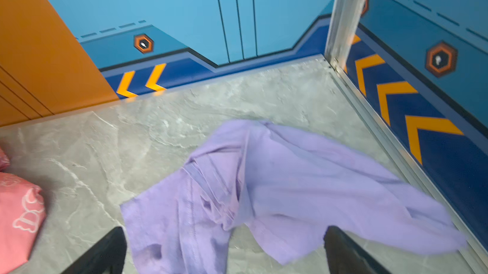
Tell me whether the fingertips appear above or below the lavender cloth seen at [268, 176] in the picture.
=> below
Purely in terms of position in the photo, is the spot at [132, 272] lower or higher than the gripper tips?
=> lower
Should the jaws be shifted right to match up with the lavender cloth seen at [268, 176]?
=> yep
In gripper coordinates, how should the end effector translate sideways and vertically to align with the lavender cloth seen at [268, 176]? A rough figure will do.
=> right: 6 centimeters, then down: 9 centimeters
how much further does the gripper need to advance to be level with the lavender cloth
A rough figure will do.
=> 14 centimeters
